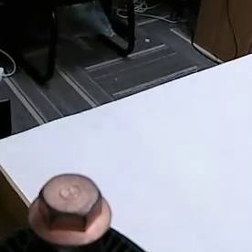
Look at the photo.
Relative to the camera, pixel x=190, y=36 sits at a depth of 163 centimeters.
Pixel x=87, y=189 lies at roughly 11 centimeters from the camera.
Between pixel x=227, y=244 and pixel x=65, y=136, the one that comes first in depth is pixel x=227, y=244.
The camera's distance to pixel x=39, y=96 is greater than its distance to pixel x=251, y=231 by 90 centimeters.
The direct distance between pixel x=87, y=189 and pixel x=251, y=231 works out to 30 centimeters.
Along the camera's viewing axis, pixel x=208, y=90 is 52 centimeters out.
